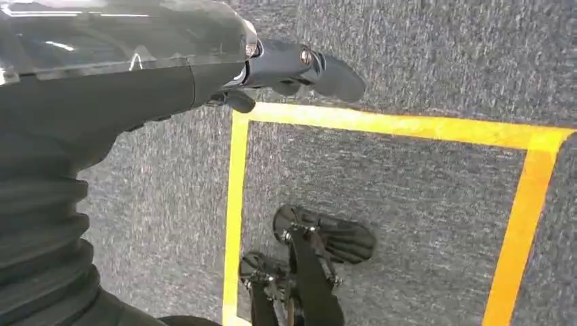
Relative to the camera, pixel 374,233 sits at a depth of 228 mm.
